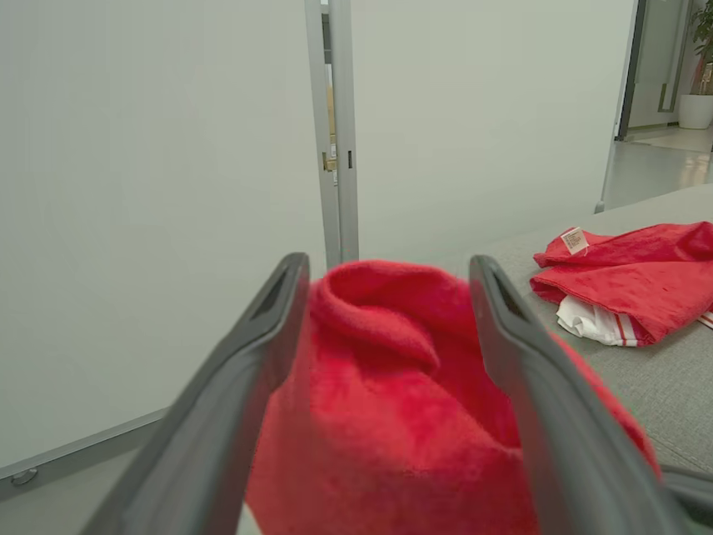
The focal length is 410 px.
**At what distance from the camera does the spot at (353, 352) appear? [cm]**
about 10 centimeters

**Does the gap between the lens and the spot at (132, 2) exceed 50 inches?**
no

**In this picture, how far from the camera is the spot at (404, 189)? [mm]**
about 883 millimeters

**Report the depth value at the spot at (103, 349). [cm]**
about 68 centimeters

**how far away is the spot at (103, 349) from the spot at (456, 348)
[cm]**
about 73 centimeters

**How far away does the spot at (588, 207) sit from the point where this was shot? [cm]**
about 126 centimeters

